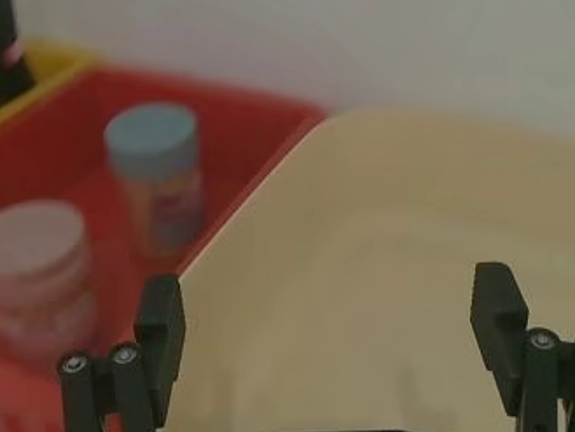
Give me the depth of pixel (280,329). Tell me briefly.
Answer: It's roughly 36.6 centimeters from the lens.
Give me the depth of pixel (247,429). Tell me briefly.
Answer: It's roughly 32.2 centimeters from the lens.
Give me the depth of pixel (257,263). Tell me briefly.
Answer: It's roughly 34.8 centimeters from the lens.
